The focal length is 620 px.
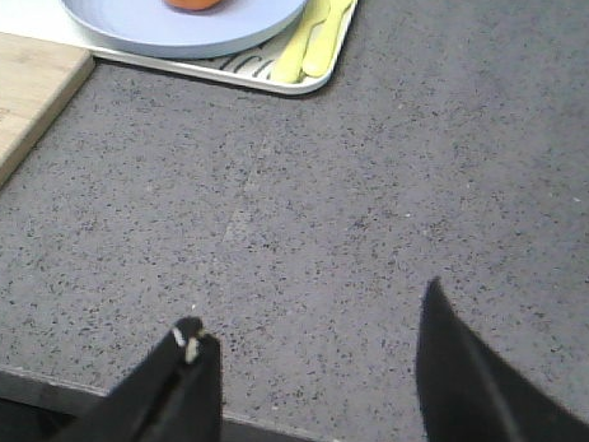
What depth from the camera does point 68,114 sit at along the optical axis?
476 millimetres

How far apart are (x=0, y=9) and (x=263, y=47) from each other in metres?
0.241

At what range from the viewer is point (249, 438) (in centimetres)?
33.1

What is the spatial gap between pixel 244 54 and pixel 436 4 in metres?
0.204

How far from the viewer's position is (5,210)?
1.358 ft

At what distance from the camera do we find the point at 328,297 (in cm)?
37.4

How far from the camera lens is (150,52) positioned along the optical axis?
1.624 ft

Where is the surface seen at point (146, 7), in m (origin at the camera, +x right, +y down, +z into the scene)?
(-0.134, -0.195, 0.565)

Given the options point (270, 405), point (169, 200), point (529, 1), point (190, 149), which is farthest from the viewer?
point (529, 1)

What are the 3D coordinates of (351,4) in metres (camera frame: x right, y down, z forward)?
(0.053, -0.201, 0.574)

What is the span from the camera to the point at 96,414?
0.271ft

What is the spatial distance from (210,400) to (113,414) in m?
0.020

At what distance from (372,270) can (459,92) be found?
200 mm

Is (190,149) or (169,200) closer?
(169,200)

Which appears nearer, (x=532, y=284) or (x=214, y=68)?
(x=532, y=284)

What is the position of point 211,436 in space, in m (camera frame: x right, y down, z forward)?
(-0.013, 0.033, 0.100)

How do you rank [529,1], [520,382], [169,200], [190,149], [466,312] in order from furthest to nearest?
[529,1], [190,149], [169,200], [466,312], [520,382]

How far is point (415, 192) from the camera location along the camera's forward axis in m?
0.431

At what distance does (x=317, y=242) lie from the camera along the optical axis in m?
0.400

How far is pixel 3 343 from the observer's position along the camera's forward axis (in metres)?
0.353

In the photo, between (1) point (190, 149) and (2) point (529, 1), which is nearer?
(1) point (190, 149)

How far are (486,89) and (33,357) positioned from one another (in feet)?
1.263

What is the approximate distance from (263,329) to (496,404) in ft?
0.931
